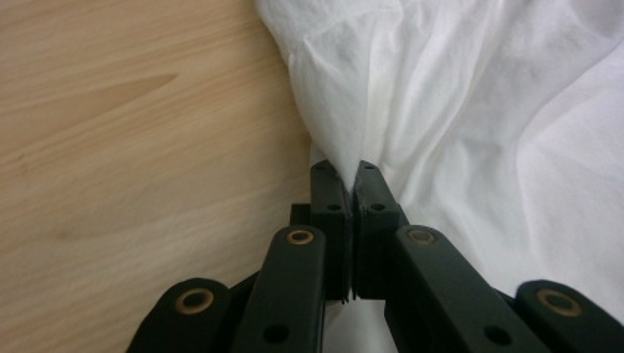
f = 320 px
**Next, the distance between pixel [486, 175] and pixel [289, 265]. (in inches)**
3.3in.

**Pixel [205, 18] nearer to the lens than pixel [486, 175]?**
No.

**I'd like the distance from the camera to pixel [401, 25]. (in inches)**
6.0in.

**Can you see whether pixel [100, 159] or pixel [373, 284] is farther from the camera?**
Pixel [100, 159].

